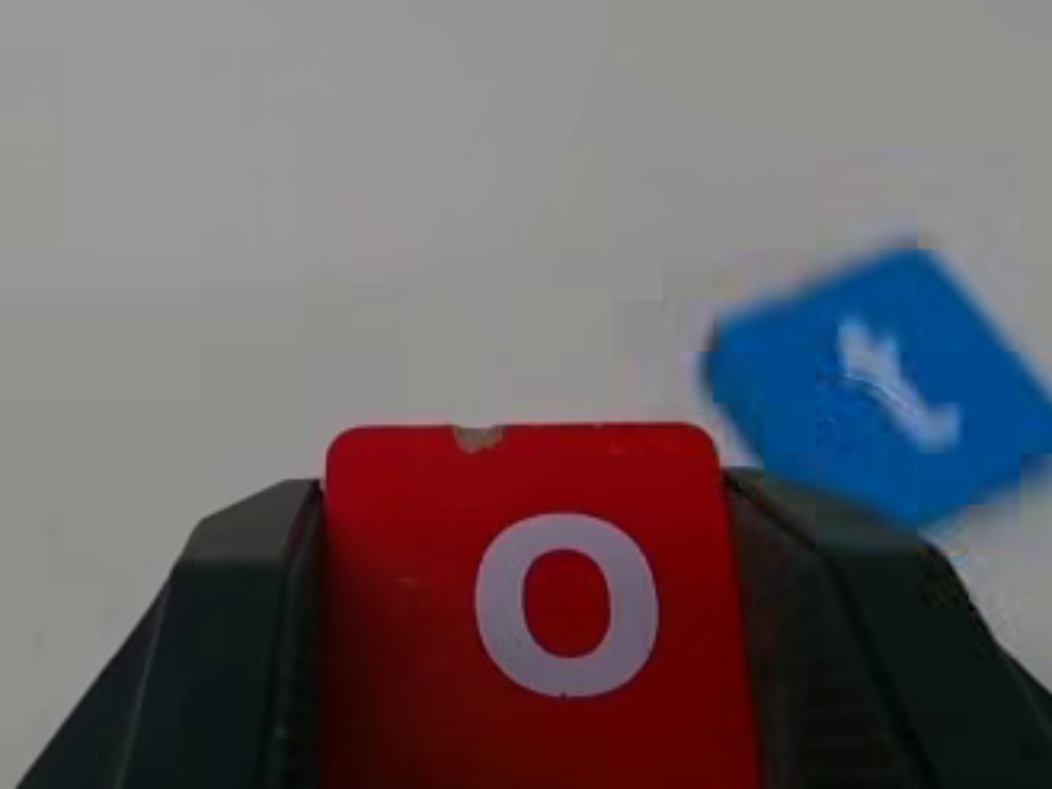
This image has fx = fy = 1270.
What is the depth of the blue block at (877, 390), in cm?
15.6
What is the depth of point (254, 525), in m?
0.086
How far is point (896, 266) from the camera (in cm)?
16.3
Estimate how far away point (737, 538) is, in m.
0.092
